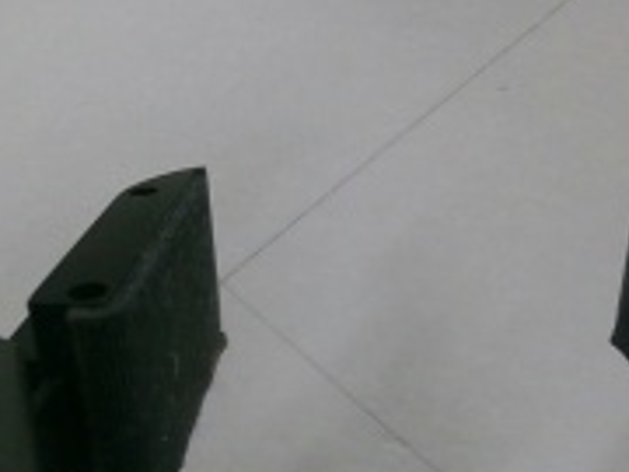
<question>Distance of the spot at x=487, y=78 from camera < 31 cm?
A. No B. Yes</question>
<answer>B.</answer>
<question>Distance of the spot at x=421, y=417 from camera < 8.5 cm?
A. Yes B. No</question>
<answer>B.</answer>
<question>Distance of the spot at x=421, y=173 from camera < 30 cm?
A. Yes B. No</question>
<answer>A.</answer>
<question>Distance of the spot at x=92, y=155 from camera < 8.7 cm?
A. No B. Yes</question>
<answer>A.</answer>
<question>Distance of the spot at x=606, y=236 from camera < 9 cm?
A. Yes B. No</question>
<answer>B.</answer>
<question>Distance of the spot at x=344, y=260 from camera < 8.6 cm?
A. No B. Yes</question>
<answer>A.</answer>
